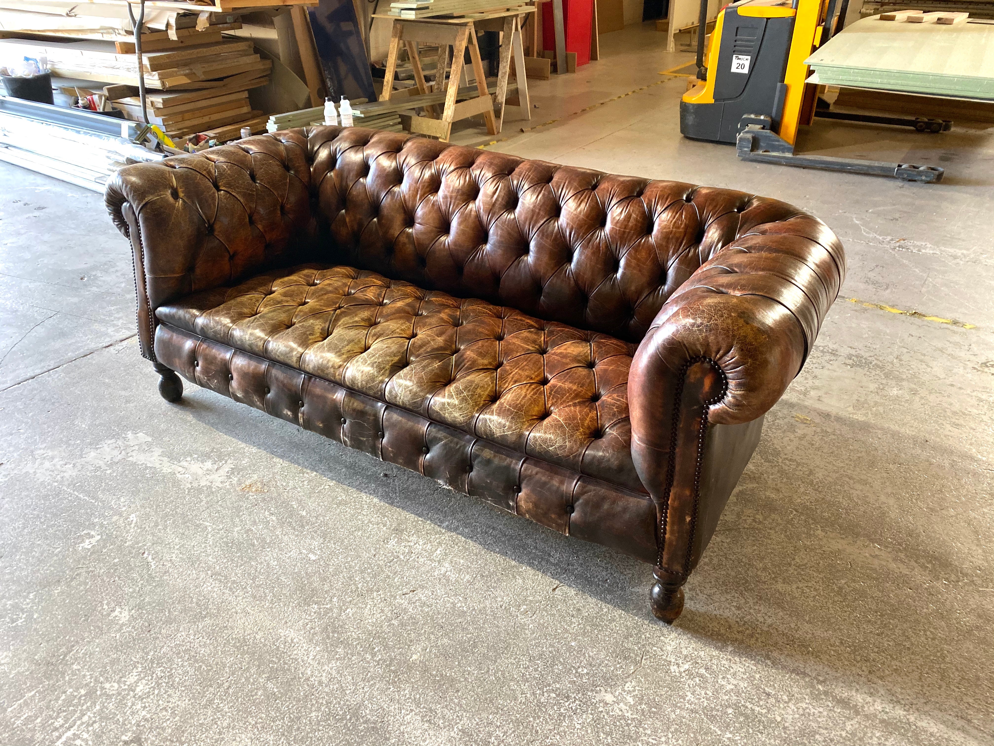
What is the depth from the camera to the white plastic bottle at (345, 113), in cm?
434.8
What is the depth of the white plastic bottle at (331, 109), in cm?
425.8
